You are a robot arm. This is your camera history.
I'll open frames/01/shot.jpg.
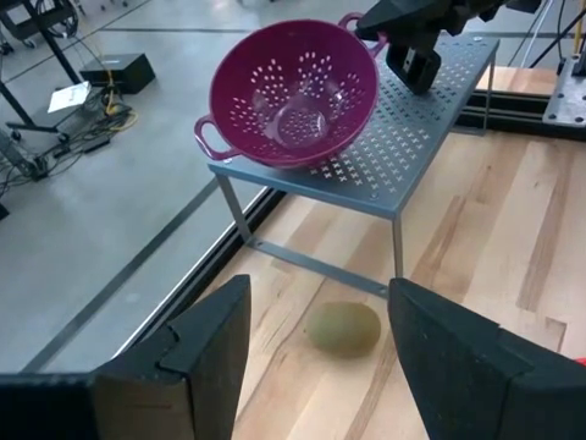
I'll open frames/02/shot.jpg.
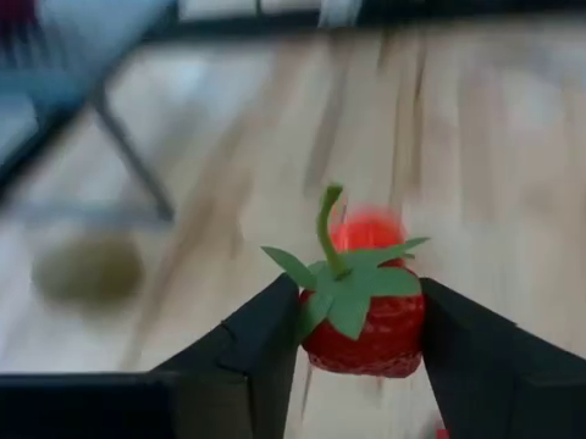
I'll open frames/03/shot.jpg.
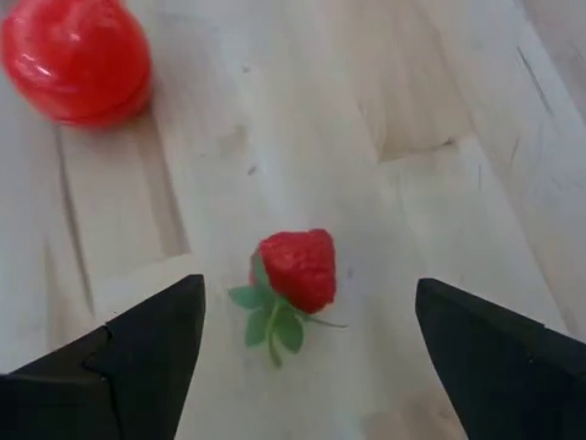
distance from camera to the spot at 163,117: 0.6 ft
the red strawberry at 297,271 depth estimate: 0.4 ft
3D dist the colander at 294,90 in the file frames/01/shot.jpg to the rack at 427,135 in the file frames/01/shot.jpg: 0.5 ft
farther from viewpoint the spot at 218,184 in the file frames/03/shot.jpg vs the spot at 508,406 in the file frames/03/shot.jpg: The spot at 218,184 in the file frames/03/shot.jpg
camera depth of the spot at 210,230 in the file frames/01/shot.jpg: 6.1 ft
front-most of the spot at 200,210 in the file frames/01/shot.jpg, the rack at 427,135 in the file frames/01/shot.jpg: The rack at 427,135 in the file frames/01/shot.jpg
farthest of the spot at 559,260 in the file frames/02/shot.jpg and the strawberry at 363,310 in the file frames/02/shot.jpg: The spot at 559,260 in the file frames/02/shot.jpg
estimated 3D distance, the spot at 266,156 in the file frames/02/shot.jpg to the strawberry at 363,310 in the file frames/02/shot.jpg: 1.0 ft
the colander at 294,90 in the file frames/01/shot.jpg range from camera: 1.3 ft
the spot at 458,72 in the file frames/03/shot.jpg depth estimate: 0.6 ft
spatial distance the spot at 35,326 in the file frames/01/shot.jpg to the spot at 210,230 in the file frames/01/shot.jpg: 2.8 ft
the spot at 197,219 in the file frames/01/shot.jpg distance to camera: 6.3 ft
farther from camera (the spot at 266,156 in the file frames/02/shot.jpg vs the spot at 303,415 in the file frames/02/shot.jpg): The spot at 266,156 in the file frames/02/shot.jpg
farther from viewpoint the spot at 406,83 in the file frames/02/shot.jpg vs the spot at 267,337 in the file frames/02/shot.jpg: The spot at 406,83 in the file frames/02/shot.jpg
